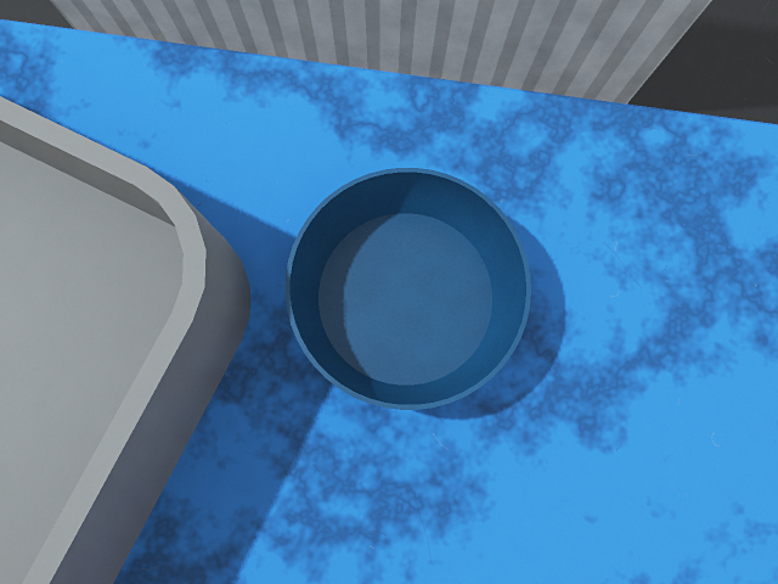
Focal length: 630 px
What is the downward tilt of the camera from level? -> approx. 80°
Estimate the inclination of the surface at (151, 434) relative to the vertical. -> approx. 0°
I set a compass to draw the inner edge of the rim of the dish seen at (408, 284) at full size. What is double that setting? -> approx. 88mm
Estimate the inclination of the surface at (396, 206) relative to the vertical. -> approx. 26°
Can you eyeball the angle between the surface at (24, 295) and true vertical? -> approx. 90°
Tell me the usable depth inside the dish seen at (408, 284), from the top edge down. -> approx. 28mm
